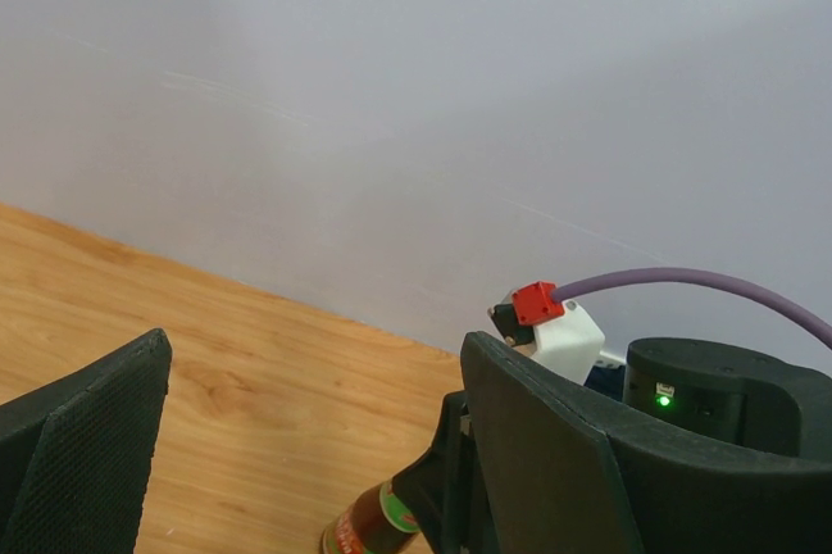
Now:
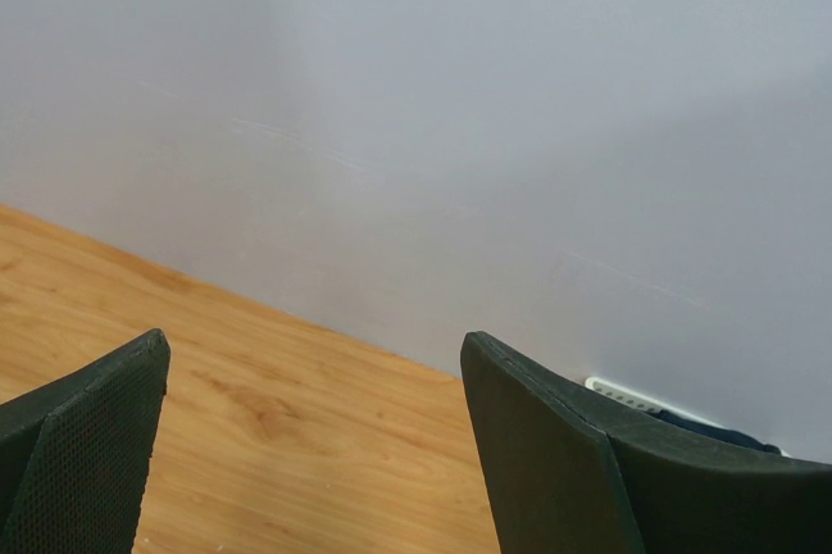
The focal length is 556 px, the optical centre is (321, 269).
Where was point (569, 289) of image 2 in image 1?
[528, 246]
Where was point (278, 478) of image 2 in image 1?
[231, 455]
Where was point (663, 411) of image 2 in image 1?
[620, 366]
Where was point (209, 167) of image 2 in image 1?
[143, 127]
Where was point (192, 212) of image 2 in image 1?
[129, 177]
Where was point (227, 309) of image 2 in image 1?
[173, 280]
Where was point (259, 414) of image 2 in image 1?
[210, 390]
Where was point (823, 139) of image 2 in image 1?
[782, 81]
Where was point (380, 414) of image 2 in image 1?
[337, 383]
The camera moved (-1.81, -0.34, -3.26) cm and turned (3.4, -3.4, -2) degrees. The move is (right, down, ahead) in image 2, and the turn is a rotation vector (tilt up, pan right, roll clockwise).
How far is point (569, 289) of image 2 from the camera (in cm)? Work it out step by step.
Same point in image 1: (528, 246)
Lens distortion: small
With the camera's turn undone = (528, 246) rotated by (-3.4, 3.4, 2) degrees = (567, 287)
Parallax in x = 567 - 569 = -2 px, too small to triangulate
Depth ≈ 60.6 cm
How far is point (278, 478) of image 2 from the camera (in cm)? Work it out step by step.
Same point in image 1: (231, 455)
Lens distortion: small
With the camera's turn undone = (231, 455) rotated by (-3.4, 3.4, 2) degrees = (256, 488)
Parallax in x = 256 - 278 = -22 px
Pixels from centre = 256 - 321 = -65 px
Depth = (focal length · move right - pixels from centre · move ahead) / parallax = (556 · (-1.81) - (-65) · (-3.26)) / (-22) = (-1006.36 - 211.9) / (-22) = -1218.26 / (-22) = 55.4 cm
